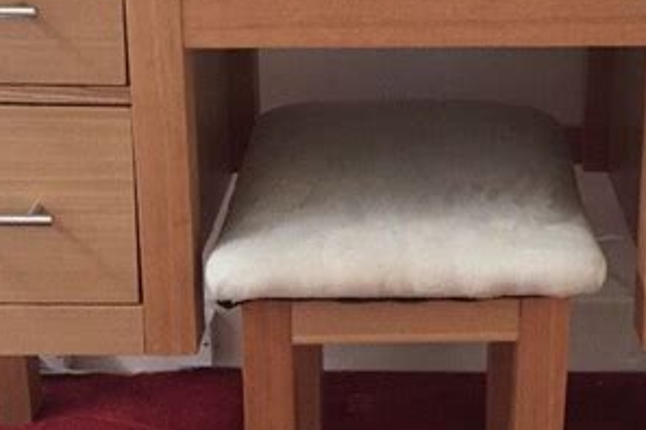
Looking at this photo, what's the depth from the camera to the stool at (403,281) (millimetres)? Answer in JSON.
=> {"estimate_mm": 1836}
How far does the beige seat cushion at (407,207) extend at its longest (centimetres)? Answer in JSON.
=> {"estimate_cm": 34.8}
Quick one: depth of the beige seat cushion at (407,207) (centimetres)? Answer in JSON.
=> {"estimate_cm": 190.6}
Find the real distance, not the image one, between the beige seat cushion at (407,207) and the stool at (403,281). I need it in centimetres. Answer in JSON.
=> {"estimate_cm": 9.5}
